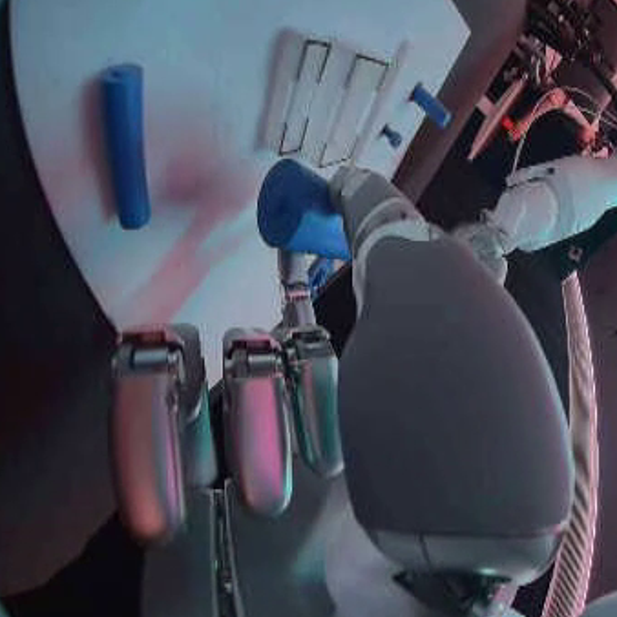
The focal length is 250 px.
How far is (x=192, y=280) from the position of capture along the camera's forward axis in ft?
0.539

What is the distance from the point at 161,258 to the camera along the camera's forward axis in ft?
0.426

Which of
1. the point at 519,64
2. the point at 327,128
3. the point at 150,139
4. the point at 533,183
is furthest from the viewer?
the point at 519,64

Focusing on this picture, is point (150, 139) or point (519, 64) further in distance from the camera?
point (519, 64)

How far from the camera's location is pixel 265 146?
0.451ft

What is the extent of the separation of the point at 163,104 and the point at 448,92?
38.7 cm

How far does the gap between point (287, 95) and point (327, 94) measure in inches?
1.07

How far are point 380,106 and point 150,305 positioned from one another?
0.721 feet

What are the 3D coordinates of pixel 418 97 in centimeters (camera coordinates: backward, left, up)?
(-19.5, -10.5, 17.2)

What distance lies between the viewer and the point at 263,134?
0.425 feet

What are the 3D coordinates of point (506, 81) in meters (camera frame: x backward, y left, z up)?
(-0.915, -1.153, 1.134)

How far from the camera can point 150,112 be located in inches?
2.99

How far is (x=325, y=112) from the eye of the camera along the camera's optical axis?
0.133 m

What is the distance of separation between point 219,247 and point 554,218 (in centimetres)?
47.3

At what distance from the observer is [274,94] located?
114mm

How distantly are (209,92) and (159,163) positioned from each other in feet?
0.108

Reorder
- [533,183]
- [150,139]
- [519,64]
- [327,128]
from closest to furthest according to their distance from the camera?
[150,139] < [327,128] < [533,183] < [519,64]

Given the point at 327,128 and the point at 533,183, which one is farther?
the point at 533,183

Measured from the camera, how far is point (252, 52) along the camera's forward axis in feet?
0.289

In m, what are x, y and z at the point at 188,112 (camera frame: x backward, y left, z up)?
(-0.089, 0.055, 0.067)

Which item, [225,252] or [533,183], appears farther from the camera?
[533,183]

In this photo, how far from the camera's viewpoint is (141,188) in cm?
7.9

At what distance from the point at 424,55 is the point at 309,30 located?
0.522 ft
